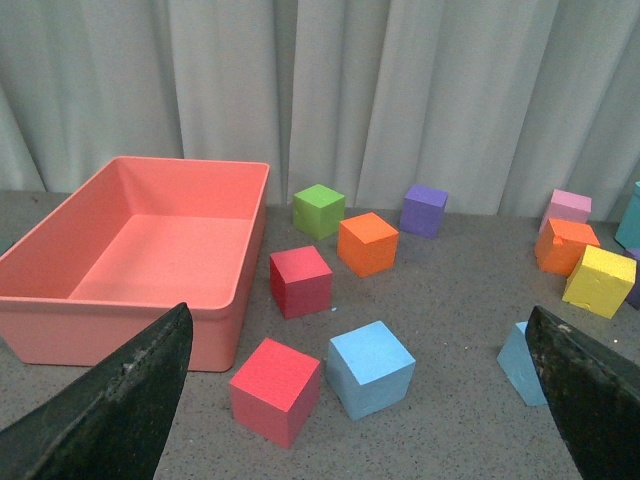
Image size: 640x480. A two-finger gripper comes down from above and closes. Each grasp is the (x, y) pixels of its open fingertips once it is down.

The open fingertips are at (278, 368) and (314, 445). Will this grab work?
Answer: No

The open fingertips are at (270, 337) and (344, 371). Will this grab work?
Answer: No

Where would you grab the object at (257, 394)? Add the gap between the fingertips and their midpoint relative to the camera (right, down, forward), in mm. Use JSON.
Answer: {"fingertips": [[225, 399], [319, 404]], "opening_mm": 84, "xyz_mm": [-42, 141, 359]}

